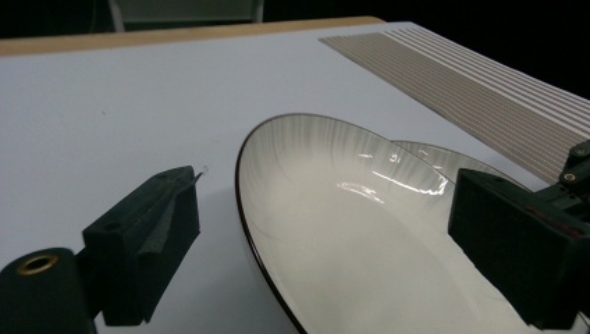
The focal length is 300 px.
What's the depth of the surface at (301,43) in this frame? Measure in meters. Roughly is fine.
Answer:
About 0.47 meters
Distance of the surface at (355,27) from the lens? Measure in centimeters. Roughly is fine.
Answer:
About 57 centimeters
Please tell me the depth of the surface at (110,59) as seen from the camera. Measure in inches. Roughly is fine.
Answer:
About 14 inches
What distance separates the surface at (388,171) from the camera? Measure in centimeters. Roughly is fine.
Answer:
About 22 centimeters
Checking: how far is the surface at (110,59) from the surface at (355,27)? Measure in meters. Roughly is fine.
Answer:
About 0.42 meters
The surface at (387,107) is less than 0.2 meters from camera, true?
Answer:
No
